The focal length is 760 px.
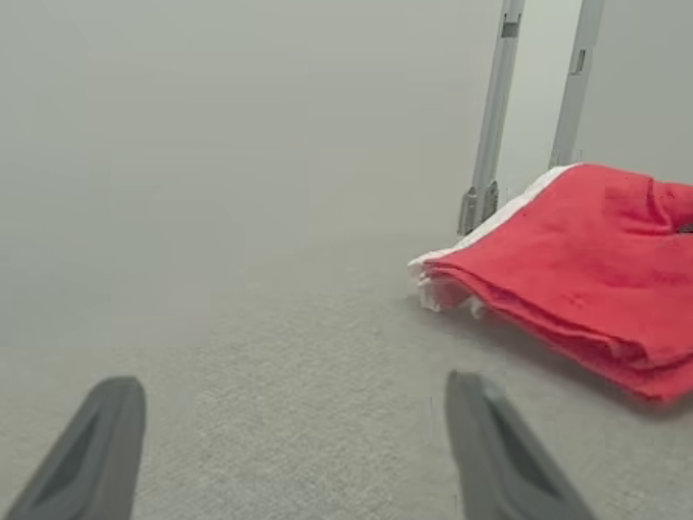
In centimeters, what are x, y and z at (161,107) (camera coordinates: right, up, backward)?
(-17.1, 14.0, -70.4)

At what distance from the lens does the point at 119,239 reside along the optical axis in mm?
710

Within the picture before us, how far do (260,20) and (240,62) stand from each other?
0.152 feet

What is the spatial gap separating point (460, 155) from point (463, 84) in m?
0.106

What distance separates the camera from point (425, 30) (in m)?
0.977

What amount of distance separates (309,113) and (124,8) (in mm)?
264

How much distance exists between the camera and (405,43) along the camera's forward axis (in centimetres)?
95.5

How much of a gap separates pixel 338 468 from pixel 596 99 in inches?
29.57

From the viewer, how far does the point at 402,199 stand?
105.5cm

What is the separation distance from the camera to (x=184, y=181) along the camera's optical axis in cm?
75.0

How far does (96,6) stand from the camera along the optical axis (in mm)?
626

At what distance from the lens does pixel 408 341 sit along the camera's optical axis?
1.275ft

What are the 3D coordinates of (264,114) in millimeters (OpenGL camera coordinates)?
(-86, 151, -808)

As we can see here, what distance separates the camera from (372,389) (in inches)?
13.31

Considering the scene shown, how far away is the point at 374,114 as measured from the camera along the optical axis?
0.948 m

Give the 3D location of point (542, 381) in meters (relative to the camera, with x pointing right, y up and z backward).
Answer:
(0.091, -0.058, -0.360)
